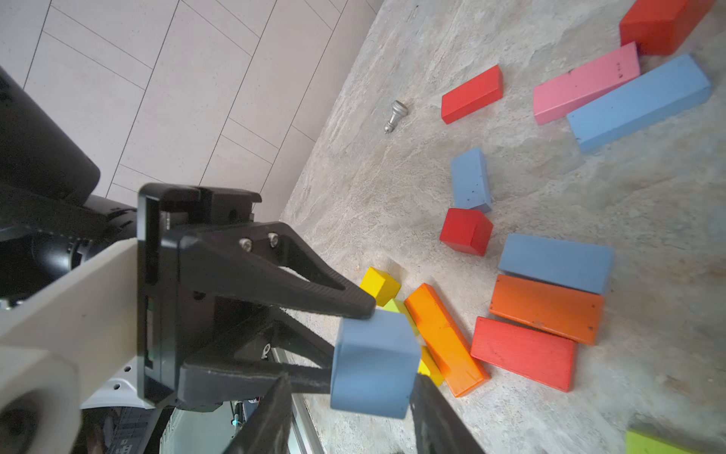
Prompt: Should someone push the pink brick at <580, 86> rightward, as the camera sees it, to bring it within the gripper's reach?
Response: no

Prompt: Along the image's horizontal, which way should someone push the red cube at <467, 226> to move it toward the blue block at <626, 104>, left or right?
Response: right

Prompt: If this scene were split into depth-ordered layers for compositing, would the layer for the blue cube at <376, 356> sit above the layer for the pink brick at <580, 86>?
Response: yes

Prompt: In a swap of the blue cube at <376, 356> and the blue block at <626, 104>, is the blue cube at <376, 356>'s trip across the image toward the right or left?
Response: right

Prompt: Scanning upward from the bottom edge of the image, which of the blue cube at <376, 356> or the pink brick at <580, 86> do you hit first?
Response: the blue cube

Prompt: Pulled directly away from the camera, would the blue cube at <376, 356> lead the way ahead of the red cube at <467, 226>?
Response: no

